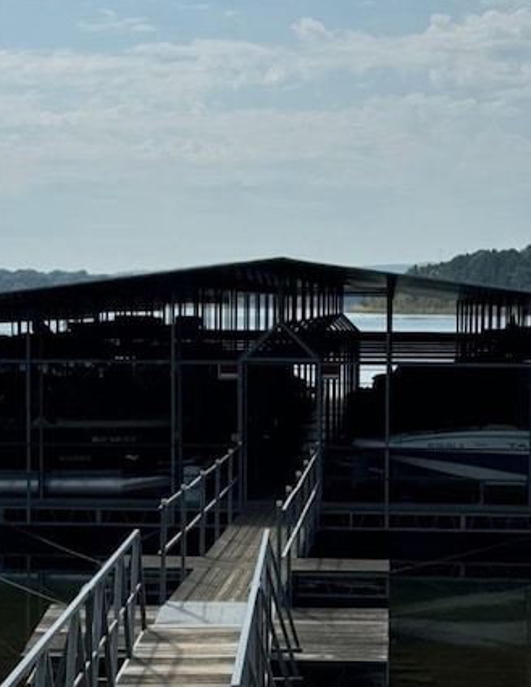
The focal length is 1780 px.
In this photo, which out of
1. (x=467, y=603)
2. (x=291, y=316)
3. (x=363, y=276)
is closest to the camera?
(x=467, y=603)

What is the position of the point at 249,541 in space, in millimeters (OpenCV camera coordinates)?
(-176, 2163, 19360)

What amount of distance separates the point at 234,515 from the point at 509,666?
5.35 metres

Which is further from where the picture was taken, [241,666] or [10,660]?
[10,660]

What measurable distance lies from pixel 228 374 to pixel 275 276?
5.49 feet

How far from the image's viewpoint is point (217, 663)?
12.8m

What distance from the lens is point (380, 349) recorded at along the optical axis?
1668 inches

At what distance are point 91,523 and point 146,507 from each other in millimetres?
847

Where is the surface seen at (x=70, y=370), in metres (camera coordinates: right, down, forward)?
(-3.02, 0.41, 27.43)

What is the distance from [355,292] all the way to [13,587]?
43.0ft

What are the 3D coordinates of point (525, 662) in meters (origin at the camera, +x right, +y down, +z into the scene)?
(2.63, 3.23, 17.93)

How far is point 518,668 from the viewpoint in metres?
17.6

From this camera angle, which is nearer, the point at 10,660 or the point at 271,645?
the point at 271,645

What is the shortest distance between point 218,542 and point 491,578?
5525 millimetres

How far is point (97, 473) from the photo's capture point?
25.3 m

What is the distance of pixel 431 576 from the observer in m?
23.2

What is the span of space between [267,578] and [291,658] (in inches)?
26.6

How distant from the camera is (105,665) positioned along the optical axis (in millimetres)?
12795

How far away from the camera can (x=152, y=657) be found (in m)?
13.1

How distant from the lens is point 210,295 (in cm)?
2940

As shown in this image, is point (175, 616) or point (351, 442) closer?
point (175, 616)

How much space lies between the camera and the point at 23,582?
74.3ft

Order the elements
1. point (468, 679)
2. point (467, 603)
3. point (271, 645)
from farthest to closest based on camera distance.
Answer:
point (467, 603) > point (468, 679) > point (271, 645)
